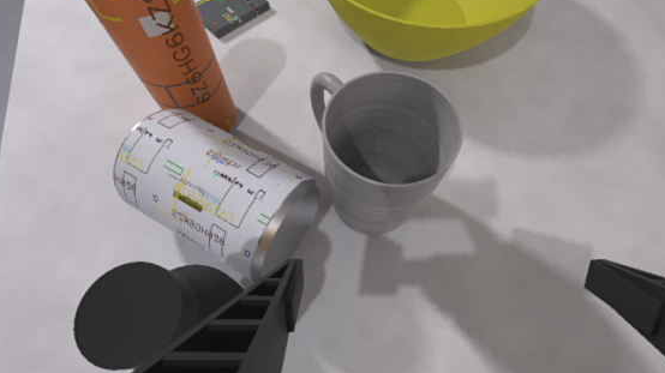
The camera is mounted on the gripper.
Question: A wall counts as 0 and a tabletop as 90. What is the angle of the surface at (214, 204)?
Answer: 65°

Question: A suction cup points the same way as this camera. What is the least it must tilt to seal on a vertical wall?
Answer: 63°

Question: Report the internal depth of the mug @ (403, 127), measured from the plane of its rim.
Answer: 9.2 centimetres

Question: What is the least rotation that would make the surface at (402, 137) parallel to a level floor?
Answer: 86°

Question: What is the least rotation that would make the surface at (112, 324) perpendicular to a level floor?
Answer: 90°

